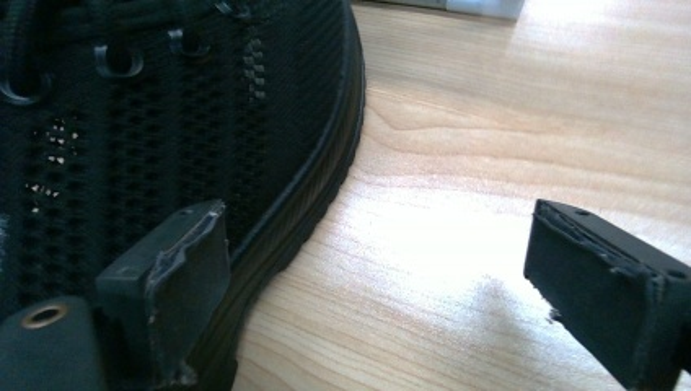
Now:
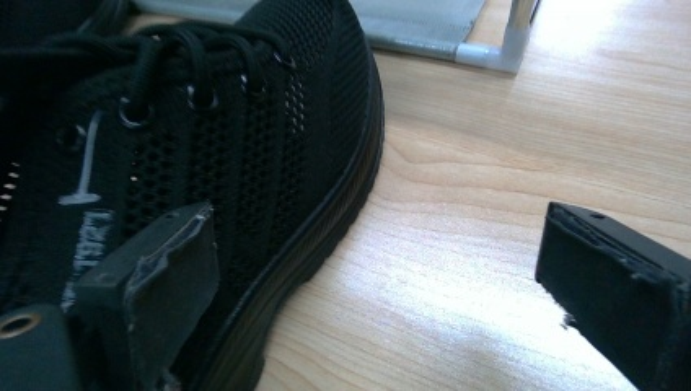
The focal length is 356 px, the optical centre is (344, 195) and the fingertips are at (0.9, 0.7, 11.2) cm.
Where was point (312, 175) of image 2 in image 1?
[277, 152]
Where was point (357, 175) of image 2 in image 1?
[334, 147]
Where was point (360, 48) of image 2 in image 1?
out of view
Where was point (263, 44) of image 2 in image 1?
out of view
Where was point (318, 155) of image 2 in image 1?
[284, 128]
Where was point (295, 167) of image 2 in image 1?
[254, 144]
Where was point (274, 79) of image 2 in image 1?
[218, 34]
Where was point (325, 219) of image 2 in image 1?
[296, 201]
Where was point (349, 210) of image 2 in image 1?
[326, 189]
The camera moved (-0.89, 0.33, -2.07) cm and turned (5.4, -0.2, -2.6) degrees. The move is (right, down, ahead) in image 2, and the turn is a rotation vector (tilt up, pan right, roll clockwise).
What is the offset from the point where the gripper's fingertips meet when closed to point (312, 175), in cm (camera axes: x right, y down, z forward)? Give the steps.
In image 1: (277, 152)
Lens distortion: small
With the camera's turn undone = (277, 152) rotated by (-5.4, 0.2, 2.6) degrees = (280, 183)
Disparity in x = 280 − 312 = -32 px
Pixels from centre = 280 − 344 = -64 px
Depth = (focal length × move right − pixels from centre × move ahead) ÷ disparity = (356 × (-0.89) − (-64) × (-2.07)) ÷ (-32) = (-316.84 − 132.48) ÷ (-32) = -449.32 ÷ (-32) = 14.0 cm
Right of the camera = (x − centre x) × depth ÷ focal length = (312 − 344) × 14.0 ÷ 356 = -1.3 cm
Down from the camera = (y − centre y) × depth ÷ focal length = (175 − 195) × 14.0 ÷ 356 = -0.8 cm
Offset = (right, down, depth) − fingertips = (-1.3, -0.8, 14.0) − (0.9, 0.7, 11.2) = (-2.2, -1.5, 2.8) cm
Would closing now pinch that exact spot? no
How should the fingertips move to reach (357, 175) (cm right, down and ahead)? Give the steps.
In image 1: (334, 147)
Lens distortion: small
With the camera's turn undone = (334, 147) rotated by (-5.4, 0.2, 2.6) degrees = (337, 180)
Disparity in x = 337 − 357 = -20 px
Pixels from centre = 337 − 344 = -7 px
Depth = (focal length × move right − pixels from centre × move ahead) ÷ disparity = (356 × (-0.89) − (-7) × (-2.07)) ÷ (-20) = (-316.84 − 14.49) ÷ (-20) = -331.33 ÷ (-20) = 16.6 cm
Right of the camera = (x − centre x) × depth ÷ focal length = (357 − 344) × 16.6 ÷ 356 = 0.6 cm
Down from the camera = (y − centre y) × depth ÷ focal length = (175 − 195) × 16.6 ÷ 356 = -0.9 cm
Offset = (right, down, depth) − fingertips = (0.6, -0.9, 16.6) − (0.9, 0.7, 11.2) = (-0.3, -1.6, 5.4) cm
Would closing now pinch that exact spot? no
